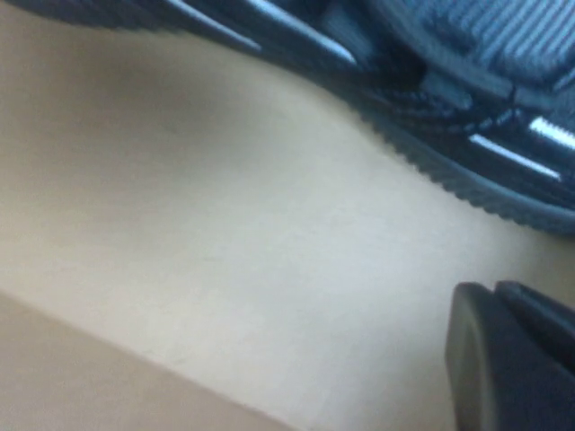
In the actual world, the point at <392, 171> is how far from the point at <313, 314>? Round it.
Answer: 2 inches
Depth reading at the point at <392, 171>? Round it.
Answer: 7 inches
Kindly provide the distance between the point at <278, 279> and the point at <71, 51>. Round it.
Answer: 4 inches
What's the range from the camera to the point at <397, 310>? Round it.
Answer: 7 inches
What's the 3D distance the point at <74, 248> to the point at <320, 138>? Round it.
Answer: 3 inches
